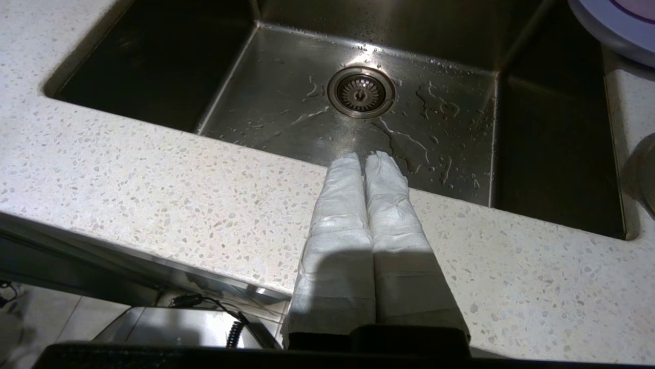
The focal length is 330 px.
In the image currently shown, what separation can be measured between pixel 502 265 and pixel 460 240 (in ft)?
0.10

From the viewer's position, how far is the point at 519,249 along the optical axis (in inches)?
8.99

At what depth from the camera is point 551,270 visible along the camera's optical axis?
221 mm

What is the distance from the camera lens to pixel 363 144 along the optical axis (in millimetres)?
535

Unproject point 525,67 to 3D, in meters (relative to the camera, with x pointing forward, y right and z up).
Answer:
(0.524, 0.313, 0.189)

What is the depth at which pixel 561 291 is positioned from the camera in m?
0.21

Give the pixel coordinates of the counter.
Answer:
(153, 190)

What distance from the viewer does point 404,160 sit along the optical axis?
524 mm

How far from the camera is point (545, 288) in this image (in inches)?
8.48

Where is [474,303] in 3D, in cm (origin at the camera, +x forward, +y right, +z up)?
(21.0, 9.3, -7.5)

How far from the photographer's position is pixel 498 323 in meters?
0.20

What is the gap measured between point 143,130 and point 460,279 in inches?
10.29

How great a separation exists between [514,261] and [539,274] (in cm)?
1.7

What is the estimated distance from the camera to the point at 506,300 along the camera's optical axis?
211 mm
